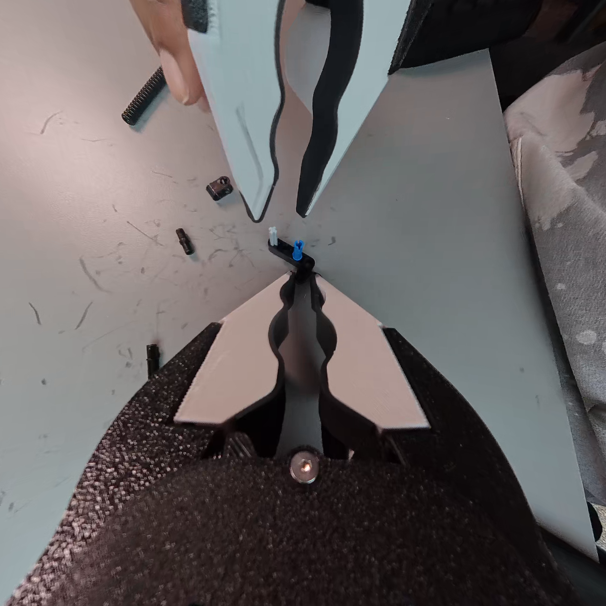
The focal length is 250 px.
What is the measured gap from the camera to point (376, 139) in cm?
18.3

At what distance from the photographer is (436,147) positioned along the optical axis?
18.5cm

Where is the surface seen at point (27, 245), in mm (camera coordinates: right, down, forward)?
(-158, -33, 146)

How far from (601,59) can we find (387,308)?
25.7 centimetres

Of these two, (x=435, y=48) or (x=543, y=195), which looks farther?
(x=435, y=48)

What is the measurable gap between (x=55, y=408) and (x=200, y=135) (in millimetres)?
181

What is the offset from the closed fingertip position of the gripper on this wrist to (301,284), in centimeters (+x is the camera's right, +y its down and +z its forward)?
(-0.1, 0.3, 0.2)

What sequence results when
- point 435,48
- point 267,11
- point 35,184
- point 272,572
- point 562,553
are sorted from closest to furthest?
point 272,572, point 267,11, point 562,553, point 35,184, point 435,48

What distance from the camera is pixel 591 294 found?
135 millimetres

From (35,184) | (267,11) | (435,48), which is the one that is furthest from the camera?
(435,48)

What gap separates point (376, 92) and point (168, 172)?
13.2 cm

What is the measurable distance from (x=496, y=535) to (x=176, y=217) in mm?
184

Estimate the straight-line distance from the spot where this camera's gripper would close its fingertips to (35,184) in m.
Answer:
0.172

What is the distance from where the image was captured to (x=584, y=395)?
14.6 cm

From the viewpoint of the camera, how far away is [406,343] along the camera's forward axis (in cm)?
8.9

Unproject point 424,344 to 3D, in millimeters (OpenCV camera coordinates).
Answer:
(73, 25, 153)

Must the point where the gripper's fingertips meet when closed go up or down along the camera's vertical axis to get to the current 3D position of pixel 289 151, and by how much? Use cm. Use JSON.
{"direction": "up", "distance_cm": 9.0}

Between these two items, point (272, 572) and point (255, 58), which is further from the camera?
point (255, 58)

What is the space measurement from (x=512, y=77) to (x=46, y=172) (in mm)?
432

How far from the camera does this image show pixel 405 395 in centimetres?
7.1

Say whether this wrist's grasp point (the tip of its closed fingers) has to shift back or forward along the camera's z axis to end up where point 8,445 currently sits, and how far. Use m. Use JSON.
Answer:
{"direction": "back", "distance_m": 0.029}

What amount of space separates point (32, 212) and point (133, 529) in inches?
7.58

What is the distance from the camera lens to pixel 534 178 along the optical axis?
17.0 centimetres

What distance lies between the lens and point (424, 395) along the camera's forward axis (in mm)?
71

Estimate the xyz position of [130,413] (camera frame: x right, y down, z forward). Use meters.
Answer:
(-0.044, 0.028, 0.065)

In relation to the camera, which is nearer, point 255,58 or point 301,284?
point 255,58

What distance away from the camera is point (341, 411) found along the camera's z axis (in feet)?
0.224
